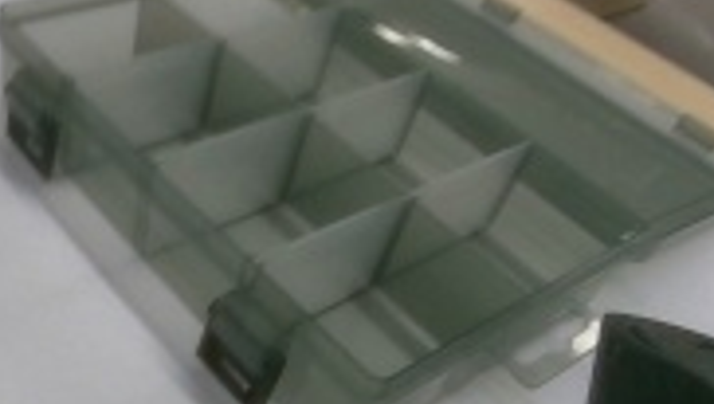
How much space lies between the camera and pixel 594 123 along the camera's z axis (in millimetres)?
421

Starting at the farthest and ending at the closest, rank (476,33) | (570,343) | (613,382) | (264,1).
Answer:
1. (476,33)
2. (264,1)
3. (570,343)
4. (613,382)

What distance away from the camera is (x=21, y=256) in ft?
0.854

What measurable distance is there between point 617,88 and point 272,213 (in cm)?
21.0

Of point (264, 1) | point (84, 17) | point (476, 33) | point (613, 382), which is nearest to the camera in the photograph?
point (613, 382)

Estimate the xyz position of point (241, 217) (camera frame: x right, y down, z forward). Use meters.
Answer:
(-0.041, 0.006, 0.303)

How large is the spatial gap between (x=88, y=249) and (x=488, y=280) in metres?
0.126

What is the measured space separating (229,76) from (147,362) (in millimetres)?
119

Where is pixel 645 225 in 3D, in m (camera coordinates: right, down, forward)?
(0.092, 0.009, 0.305)

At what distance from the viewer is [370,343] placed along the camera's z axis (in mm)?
277

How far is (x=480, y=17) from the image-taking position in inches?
18.53

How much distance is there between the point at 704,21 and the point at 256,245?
2.219 meters

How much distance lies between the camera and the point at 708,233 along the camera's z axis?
38.0 cm

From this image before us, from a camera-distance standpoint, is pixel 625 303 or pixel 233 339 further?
pixel 625 303

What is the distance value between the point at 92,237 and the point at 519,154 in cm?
14.9

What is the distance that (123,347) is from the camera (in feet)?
0.807

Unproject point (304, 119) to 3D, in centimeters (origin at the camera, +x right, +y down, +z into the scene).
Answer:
(-1.9, -2.7, 29.2)

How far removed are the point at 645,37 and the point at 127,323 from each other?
207.5 cm

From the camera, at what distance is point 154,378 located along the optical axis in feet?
0.789

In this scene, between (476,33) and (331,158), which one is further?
(476,33)

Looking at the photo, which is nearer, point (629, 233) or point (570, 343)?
point (570, 343)

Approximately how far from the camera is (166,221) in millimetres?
252

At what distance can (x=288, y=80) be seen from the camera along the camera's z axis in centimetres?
35.9
